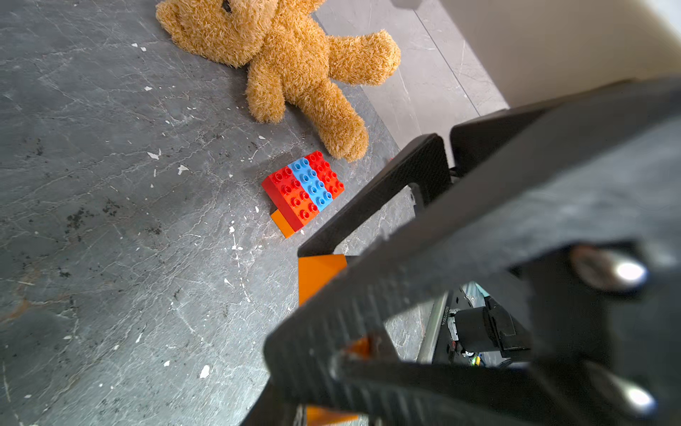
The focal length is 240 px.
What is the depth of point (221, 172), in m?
0.265
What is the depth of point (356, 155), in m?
0.380
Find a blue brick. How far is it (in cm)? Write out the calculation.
Location: (306, 175)
Edges: (296, 160), (326, 206)
Size in the image = √((326 − 296)² + (206 − 160)²) = 55 px
Actual size ≈ 6.3 cm
Distance = focal length × actual size ÷ size in the image = 240 × 6.3 ÷ 55 = 27.5 cm
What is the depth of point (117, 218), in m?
0.188
